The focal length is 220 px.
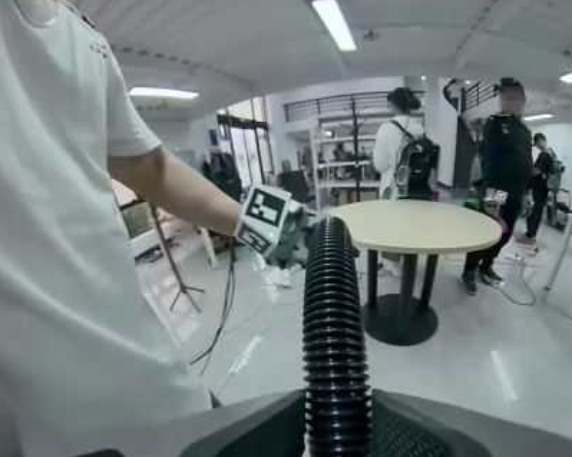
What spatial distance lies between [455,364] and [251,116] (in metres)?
6.795

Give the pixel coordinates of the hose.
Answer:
[336,347]

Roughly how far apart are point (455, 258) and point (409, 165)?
4.509 feet

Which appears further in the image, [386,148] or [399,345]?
[386,148]

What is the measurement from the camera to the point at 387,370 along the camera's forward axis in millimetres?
934

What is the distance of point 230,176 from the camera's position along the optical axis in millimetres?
2830

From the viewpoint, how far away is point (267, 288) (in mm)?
2094

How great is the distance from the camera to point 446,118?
13.535 ft

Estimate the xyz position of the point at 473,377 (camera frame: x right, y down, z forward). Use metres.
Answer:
(0.992, 0.761, 0.697)

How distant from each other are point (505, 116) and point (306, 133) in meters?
5.247

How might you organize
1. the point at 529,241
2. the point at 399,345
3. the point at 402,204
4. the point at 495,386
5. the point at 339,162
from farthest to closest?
the point at 339,162, the point at 529,241, the point at 402,204, the point at 399,345, the point at 495,386

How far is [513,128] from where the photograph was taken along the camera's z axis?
100.1 centimetres

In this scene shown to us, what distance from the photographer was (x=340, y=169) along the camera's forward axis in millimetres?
4145

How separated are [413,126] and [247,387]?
2.117 meters

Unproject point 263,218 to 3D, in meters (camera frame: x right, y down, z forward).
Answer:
(-0.034, -0.015, 0.336)

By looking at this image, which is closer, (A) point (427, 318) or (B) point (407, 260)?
(B) point (407, 260)

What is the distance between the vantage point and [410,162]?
145.0 centimetres

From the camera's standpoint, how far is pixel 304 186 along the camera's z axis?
397.4 centimetres
